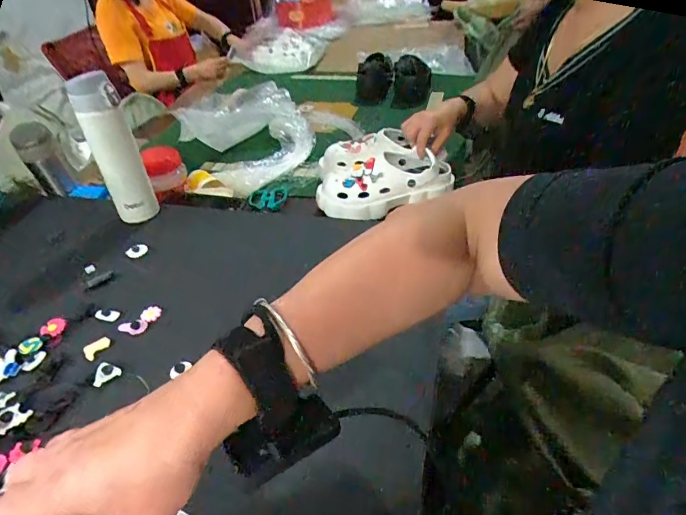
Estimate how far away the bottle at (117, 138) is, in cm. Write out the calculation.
Endpoints: (83, 73), (145, 221)
Physical span ≈ 24.8 cm
Span in the image = √((145 − 83)² + (221 − 73)²) = 160 px
Focal length ≈ 440 px
Distance = focal length × physical span ÷ span in the image = 440 × 24.8 ÷ 160 = 68.2 cm
